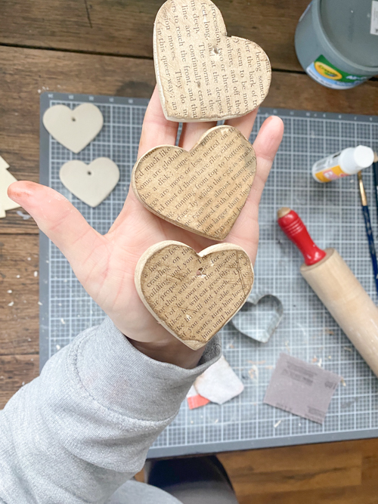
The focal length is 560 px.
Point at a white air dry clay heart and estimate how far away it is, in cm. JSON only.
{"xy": [73, 125], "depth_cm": 67.9}
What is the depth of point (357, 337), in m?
0.71
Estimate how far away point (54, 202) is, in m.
0.48
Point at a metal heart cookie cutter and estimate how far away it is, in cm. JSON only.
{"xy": [259, 316], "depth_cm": 72.1}
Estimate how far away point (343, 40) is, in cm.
66.6
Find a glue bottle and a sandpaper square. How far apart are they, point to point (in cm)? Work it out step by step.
Glue bottle: pixel (342, 163), depth: about 67.8 cm
Sandpaper square: pixel (301, 388), depth: about 73.6 cm
Offset across the image: about 29.1 cm
Depth offset = 73.6 - 67.8 = 5.8 cm
Distance = sqrt(offset across the image^2 + depth offset^2) = sqrt(29.1^2 + 5.8^2) = 29.7 cm
